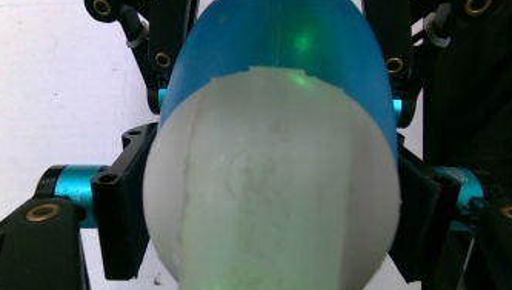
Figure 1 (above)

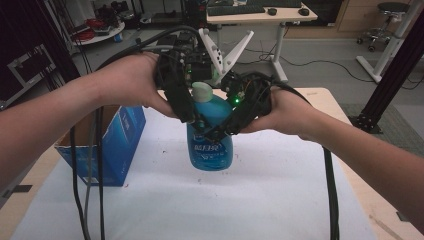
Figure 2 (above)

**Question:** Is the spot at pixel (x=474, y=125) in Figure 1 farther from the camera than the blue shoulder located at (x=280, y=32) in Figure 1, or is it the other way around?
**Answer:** The more distant is the spot at pixel (x=474, y=125) in Figure 1.

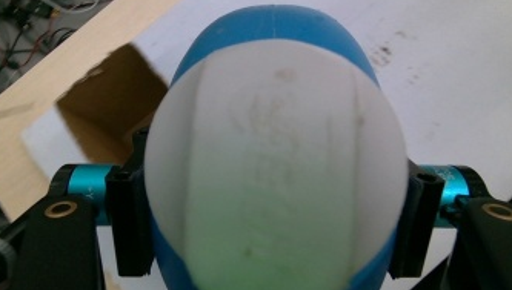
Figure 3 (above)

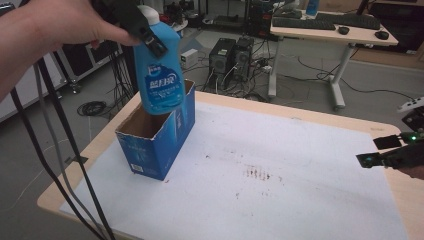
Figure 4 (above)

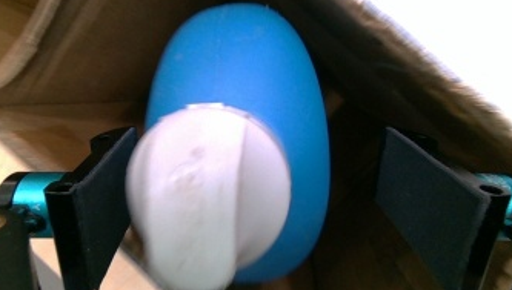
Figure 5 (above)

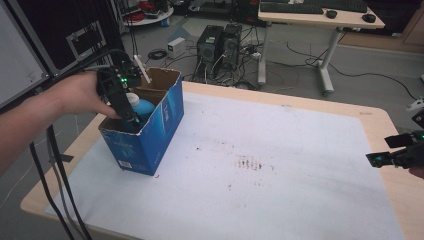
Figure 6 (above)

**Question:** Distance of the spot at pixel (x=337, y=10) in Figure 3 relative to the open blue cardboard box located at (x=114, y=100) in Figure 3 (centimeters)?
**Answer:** Roughly 33.6 cm in a straight line.

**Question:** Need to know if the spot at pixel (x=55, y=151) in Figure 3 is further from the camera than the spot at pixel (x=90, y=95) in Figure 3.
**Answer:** yes

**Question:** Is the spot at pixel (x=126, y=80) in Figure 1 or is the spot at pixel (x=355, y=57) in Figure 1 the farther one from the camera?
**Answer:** The spot at pixel (x=126, y=80) in Figure 1 is further away.

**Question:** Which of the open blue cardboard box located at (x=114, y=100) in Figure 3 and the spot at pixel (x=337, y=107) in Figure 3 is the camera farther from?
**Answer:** Looks like the open blue cardboard box located at (x=114, y=100) in Figure 3.

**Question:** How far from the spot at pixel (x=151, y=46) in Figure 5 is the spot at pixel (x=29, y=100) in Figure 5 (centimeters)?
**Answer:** About 6.7 cm, straight-line.

